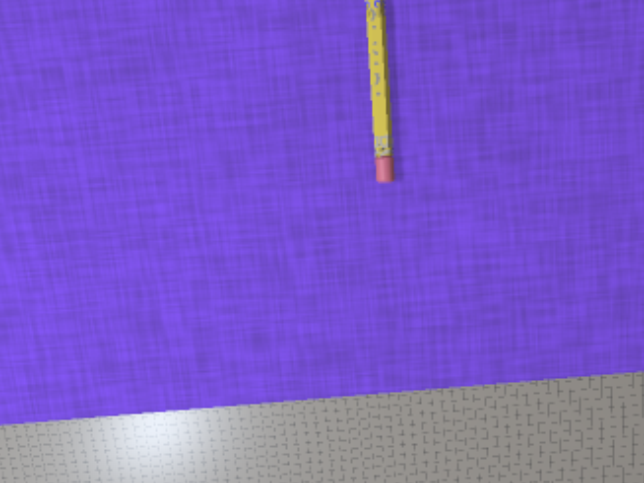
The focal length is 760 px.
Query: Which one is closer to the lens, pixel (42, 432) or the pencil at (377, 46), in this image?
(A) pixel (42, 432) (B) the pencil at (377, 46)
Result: B
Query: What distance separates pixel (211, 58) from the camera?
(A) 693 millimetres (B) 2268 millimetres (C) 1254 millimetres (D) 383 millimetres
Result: D
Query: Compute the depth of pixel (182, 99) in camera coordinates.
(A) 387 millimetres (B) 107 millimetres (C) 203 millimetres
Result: A
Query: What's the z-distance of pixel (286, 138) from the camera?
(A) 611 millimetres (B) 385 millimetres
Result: B
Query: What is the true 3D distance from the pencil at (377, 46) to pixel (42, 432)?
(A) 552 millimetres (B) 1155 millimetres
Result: B
